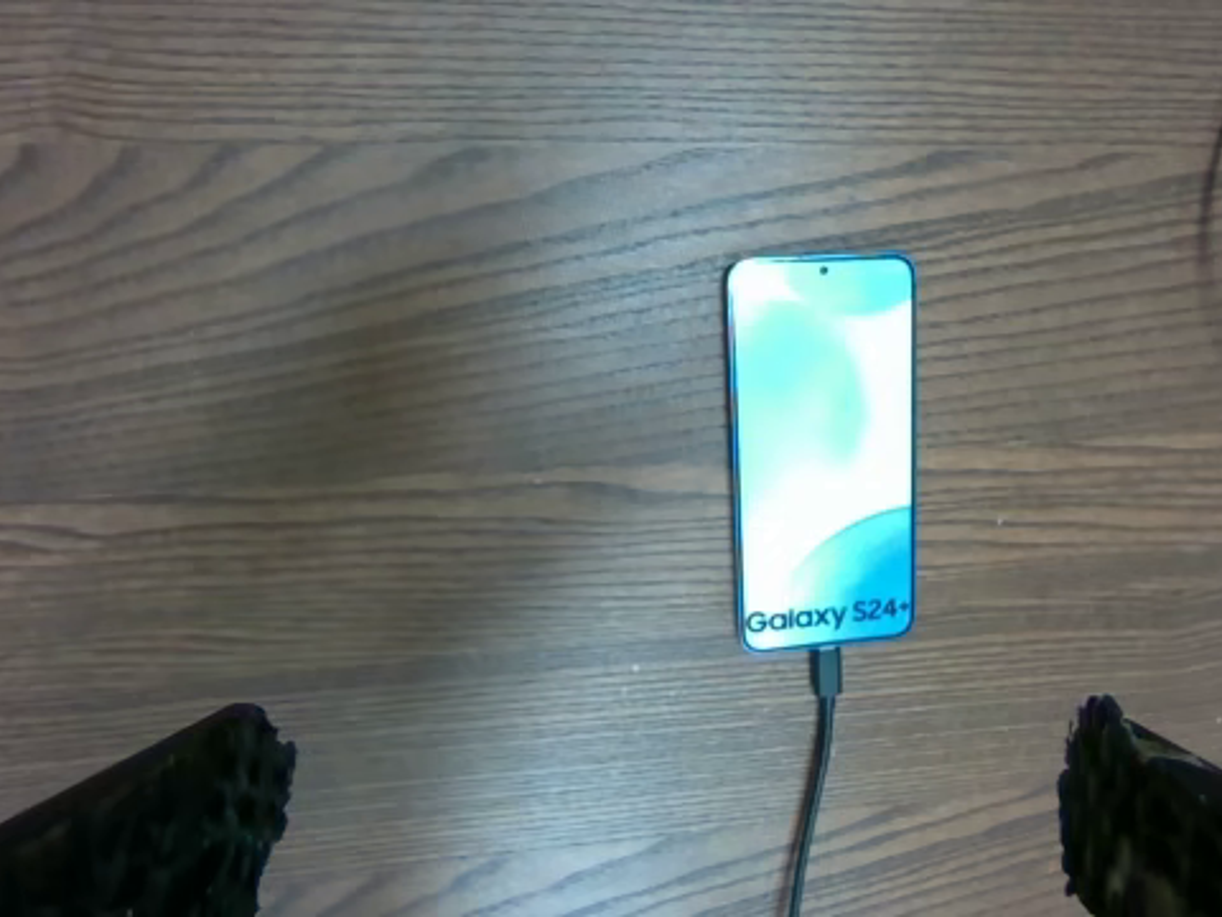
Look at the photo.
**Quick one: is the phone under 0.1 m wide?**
Yes.

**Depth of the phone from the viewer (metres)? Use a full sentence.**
From the lens, the phone is about 0.319 m away.

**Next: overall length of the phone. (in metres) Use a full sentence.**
Tip to tip, the phone measures about 0.157 m.

